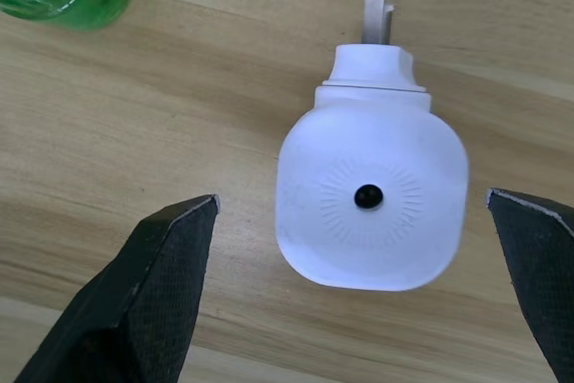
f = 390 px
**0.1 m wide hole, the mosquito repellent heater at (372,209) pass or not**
Yes.

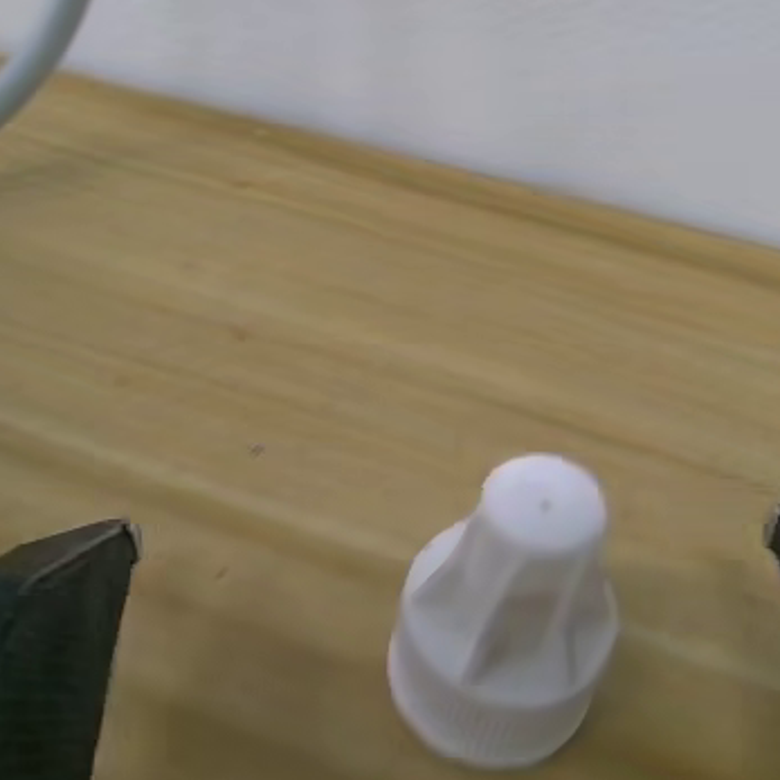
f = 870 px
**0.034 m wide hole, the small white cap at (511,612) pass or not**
Yes.

